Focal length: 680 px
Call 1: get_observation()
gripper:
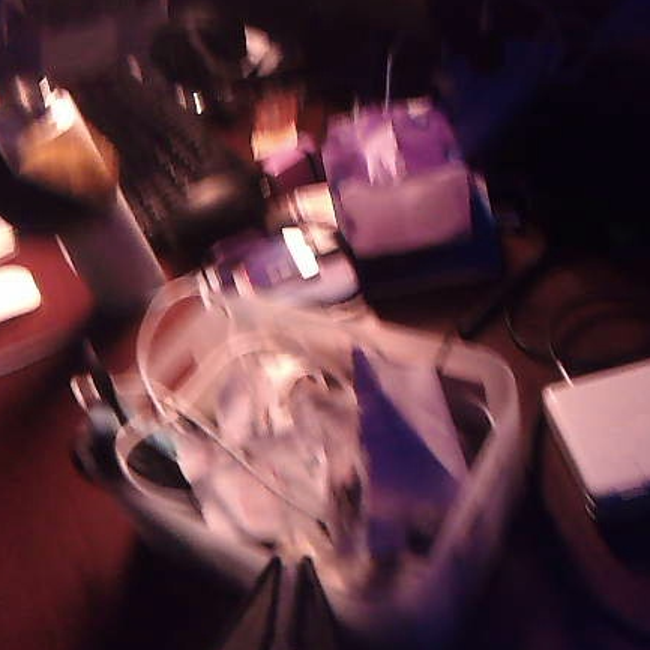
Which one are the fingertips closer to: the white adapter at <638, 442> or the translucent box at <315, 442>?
translucent box
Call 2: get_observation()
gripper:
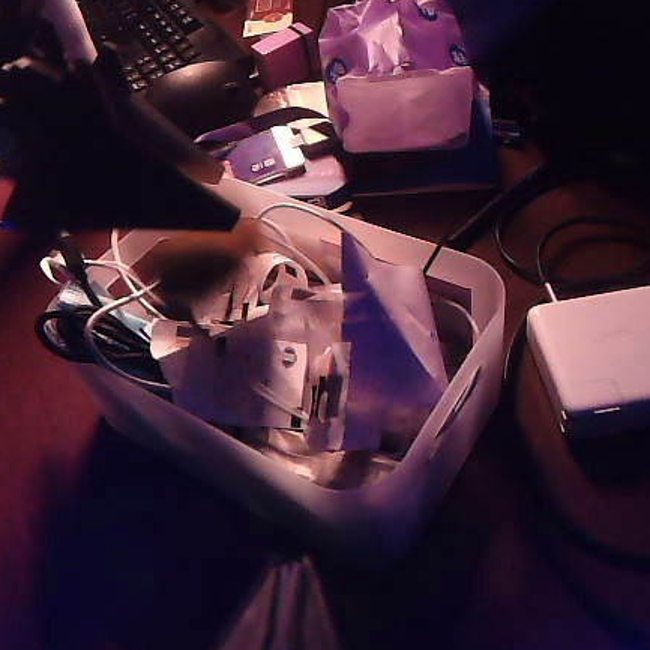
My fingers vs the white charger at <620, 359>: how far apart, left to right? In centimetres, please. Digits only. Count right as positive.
+14.8
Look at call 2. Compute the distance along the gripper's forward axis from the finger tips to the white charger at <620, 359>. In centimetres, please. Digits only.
24.2
